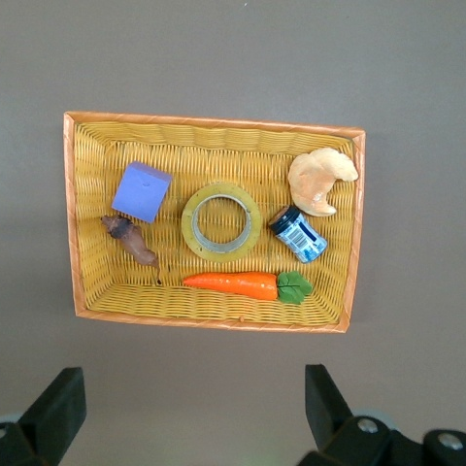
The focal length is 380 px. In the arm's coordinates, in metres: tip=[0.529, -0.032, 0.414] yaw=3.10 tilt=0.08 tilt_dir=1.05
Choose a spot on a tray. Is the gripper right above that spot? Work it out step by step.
Tray: pixel (209, 120)
Going straight down, the gripper lands at: (220, 223)
Gap right in the image: about -0.011 m
Gap up in the image: about 0.144 m
Image right, in the arm's axes = (cos(yaw), sin(yaw)) = (cos(3.10), sin(3.10)) = (-0.999, 0.042)
Image up, in the arm's axes = (-sin(yaw), cos(yaw)) = (-0.042, -0.999)
Move = gap right * image right + gap up * image up = -0.011 * (-0.999, 0.042) + 0.144 * (-0.042, -0.999) = (0.005, -0.144) m
New position = tip + move = (0.529, -0.032) + (0.005, -0.144) = (0.534, -0.176) m
Length of the move = sqrt(0.005^2 + (-0.144)^2) = 0.144 m
Lined up (within 0.02 m)? 0.144 >= 0.02, so no
